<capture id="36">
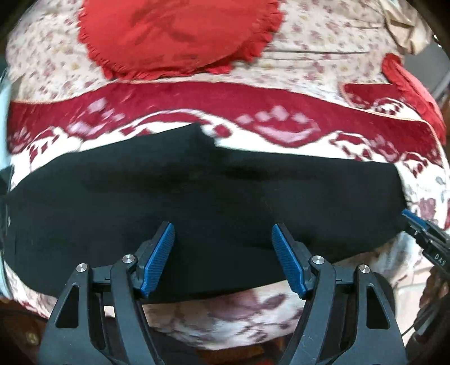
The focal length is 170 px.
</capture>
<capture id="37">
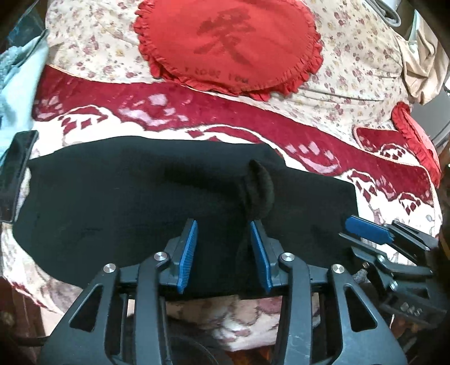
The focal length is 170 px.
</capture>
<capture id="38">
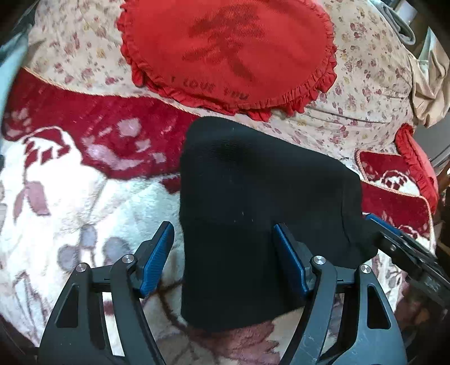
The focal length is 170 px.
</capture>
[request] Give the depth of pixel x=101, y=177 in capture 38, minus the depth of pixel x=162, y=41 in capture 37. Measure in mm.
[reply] -111 mm
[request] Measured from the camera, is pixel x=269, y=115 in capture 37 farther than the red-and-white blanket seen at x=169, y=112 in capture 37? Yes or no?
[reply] Yes
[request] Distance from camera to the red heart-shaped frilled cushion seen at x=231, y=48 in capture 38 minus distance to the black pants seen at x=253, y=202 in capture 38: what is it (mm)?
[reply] 82 mm
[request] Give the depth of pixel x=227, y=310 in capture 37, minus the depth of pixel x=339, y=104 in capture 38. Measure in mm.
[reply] -216 mm
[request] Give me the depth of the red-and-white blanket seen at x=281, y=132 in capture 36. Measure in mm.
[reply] 203 mm
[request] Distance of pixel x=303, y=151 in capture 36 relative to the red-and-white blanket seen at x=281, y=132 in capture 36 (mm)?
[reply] 37 mm
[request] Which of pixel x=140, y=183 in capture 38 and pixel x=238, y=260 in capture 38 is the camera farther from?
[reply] Pixel x=140, y=183 in capture 38
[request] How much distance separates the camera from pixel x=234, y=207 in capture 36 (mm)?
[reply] 139 mm
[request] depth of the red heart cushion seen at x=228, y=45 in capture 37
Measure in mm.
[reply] 251 mm
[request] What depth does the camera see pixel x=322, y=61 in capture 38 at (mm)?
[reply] 219 mm
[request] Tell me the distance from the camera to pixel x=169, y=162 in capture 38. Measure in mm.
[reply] 168 mm
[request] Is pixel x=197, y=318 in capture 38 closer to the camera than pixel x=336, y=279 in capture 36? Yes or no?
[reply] No
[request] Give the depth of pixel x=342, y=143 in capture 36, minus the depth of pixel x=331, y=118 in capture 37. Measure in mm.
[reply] -235 mm
